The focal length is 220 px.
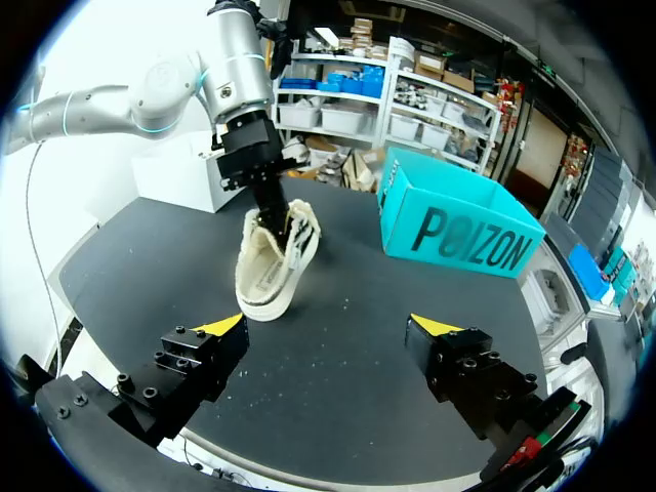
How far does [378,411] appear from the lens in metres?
0.204

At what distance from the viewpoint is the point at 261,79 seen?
217 millimetres

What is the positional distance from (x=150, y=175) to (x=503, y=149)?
10.547ft

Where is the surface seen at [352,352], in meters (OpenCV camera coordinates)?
(0.031, 0.148, 0.270)

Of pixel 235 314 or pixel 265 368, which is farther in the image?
pixel 235 314

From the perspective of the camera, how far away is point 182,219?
1.464ft

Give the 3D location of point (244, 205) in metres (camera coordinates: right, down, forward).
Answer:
(-0.217, -0.098, 0.520)

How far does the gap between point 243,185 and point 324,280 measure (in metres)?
0.203

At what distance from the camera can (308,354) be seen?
261 millimetres

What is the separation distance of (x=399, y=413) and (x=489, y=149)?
247.3cm

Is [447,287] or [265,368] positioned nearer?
[265,368]

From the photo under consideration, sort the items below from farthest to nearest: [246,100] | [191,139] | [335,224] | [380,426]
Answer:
1. [191,139]
2. [335,224]
3. [246,100]
4. [380,426]

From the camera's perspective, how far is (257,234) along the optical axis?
12.51 inches

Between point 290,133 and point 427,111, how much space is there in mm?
1653

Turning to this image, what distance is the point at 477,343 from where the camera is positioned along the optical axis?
2.56 inches

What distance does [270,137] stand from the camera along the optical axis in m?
0.245

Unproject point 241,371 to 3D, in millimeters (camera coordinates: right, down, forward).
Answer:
(-112, 163, 225)

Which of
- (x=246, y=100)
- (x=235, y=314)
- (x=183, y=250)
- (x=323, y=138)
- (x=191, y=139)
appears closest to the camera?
(x=246, y=100)

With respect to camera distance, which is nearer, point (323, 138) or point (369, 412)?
point (369, 412)

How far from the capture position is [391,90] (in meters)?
1.663

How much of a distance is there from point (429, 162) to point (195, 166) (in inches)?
24.29

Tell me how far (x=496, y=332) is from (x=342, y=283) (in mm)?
321

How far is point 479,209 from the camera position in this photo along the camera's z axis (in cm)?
32.9
